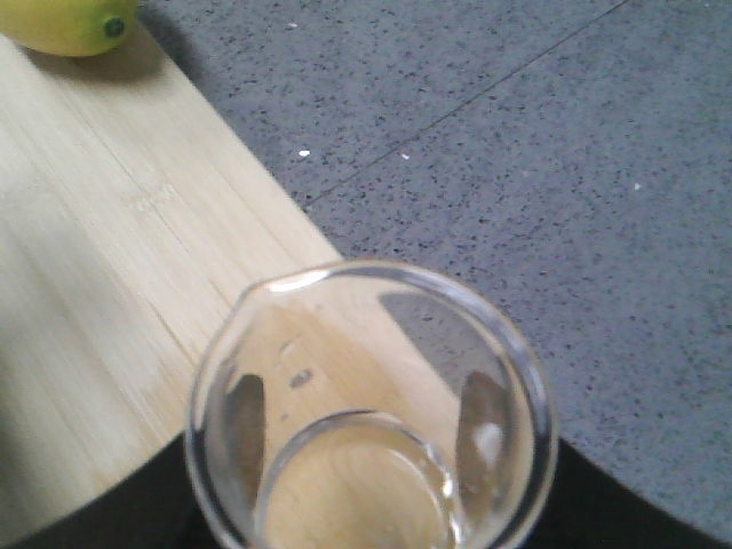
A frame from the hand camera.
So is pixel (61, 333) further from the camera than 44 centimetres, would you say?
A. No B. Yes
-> A
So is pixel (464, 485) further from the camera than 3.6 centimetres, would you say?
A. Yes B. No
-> A
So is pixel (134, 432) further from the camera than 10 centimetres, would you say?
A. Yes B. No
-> A
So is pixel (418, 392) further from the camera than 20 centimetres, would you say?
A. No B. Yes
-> A
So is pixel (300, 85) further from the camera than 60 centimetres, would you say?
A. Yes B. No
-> B
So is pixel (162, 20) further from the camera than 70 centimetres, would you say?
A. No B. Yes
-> A
